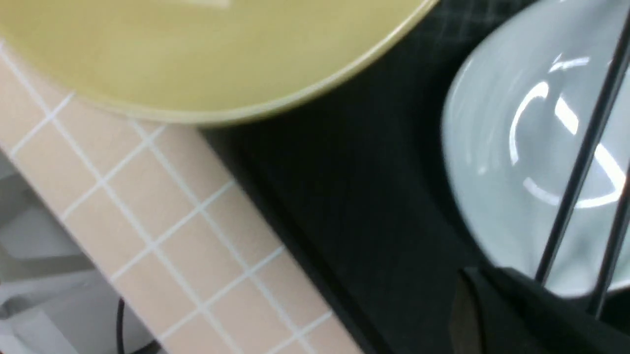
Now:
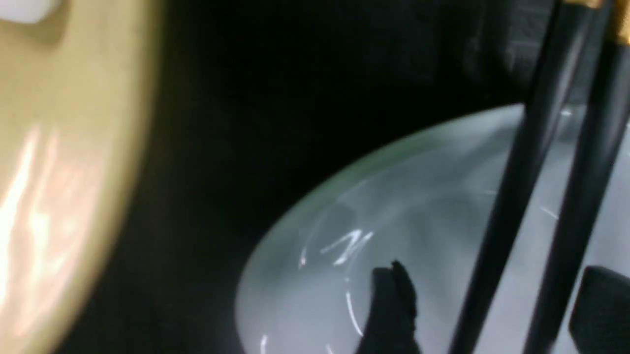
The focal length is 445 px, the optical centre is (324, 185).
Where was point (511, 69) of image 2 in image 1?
out of view
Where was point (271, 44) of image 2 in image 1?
out of view
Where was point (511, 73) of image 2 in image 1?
out of view
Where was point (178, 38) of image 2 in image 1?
out of view
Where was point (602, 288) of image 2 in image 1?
on the gripper
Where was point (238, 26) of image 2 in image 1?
out of view
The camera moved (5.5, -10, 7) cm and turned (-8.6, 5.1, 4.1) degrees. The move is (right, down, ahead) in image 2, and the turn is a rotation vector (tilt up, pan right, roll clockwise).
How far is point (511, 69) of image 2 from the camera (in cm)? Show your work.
Same point in image 1: out of view, so can't triangulate
Estimated depth ≈ 12.6 cm
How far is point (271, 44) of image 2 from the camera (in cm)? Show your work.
Same point in image 1: out of view, so can't triangulate
Estimated depth ≈ 12.7 cm
